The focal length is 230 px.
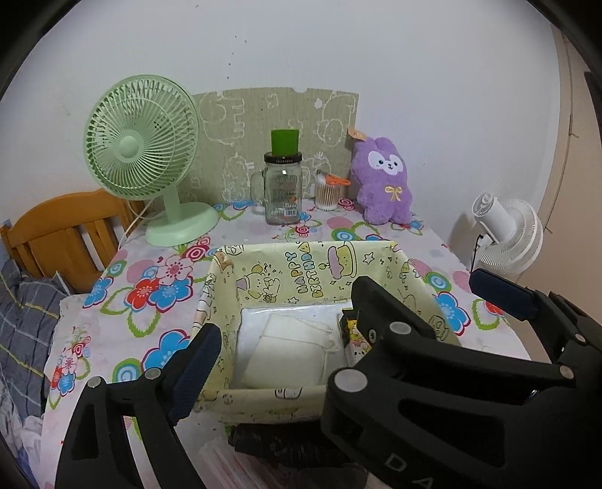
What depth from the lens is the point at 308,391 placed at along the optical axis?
116 millimetres

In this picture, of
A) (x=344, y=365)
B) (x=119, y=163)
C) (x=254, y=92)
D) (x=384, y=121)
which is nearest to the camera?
(x=344, y=365)

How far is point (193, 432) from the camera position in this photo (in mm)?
158

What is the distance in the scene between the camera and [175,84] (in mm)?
217

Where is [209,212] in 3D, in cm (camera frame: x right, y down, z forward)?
(-20.5, -11.1, 46.8)

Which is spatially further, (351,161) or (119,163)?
(351,161)

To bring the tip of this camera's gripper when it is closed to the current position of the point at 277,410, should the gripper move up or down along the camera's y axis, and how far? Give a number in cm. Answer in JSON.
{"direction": "down", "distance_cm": 6.0}

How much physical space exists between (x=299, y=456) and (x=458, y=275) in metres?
0.38

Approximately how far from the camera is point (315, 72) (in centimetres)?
38.7

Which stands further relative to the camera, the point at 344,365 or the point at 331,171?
the point at 331,171

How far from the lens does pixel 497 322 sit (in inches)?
10.35

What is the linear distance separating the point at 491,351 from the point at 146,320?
1.560ft

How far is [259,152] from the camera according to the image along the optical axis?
49.2 cm

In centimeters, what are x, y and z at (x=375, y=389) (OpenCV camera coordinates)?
(1.6, 2.8, 4.4)

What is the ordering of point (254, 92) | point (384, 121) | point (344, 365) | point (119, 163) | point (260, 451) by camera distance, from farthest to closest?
point (384, 121) > point (254, 92) > point (119, 163) > point (344, 365) > point (260, 451)

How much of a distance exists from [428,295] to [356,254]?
9.1 centimetres

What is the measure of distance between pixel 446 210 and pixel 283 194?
58.0 centimetres

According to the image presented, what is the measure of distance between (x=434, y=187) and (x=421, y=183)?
0.05m

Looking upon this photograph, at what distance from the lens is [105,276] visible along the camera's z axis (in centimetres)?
31.5

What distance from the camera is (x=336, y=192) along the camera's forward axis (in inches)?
19.18

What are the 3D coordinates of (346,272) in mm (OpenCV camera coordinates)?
(48, 11, 254)

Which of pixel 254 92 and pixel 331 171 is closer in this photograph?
pixel 254 92

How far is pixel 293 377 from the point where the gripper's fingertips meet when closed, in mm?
81

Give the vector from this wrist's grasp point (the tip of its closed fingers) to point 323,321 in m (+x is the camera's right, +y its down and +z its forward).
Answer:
(0.023, 0.032, 0.127)

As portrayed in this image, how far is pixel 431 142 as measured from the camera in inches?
20.35

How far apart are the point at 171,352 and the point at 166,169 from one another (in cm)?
26.4

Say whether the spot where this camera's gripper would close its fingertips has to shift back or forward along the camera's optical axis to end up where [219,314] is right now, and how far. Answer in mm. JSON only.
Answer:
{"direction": "forward", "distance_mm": 58}
